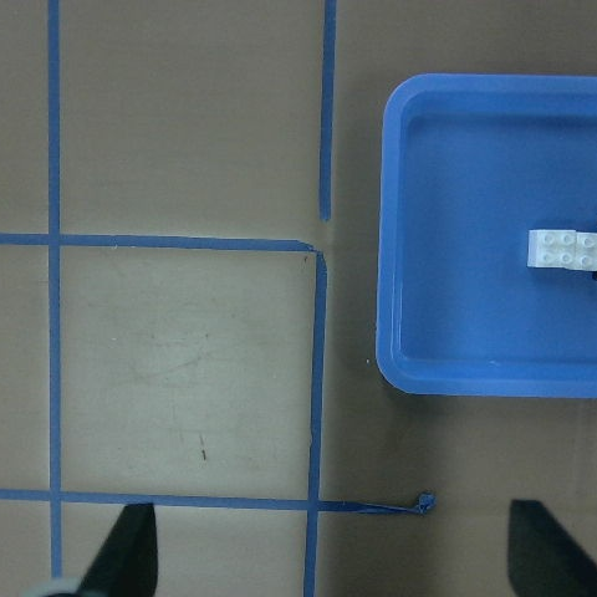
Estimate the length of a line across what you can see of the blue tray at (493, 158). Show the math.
Actual span ≈ 26.3 cm
Edge pixels: (530, 396), (535, 76)
Apparent span = √((535 − 530)² + (396 − 76)²) = 320 px
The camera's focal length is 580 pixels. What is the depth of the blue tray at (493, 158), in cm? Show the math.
Depth = focal length × actual span / apparent span = 580 × 26.3 / 320 = 47.7 cm
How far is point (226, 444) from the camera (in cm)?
53.3
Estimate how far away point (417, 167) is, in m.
0.503
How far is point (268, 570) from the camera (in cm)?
54.3
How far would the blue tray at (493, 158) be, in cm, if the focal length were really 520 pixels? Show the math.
Depth = focal length × actual span / apparent span = 520 × 26.3 / 320 = 42.7 cm
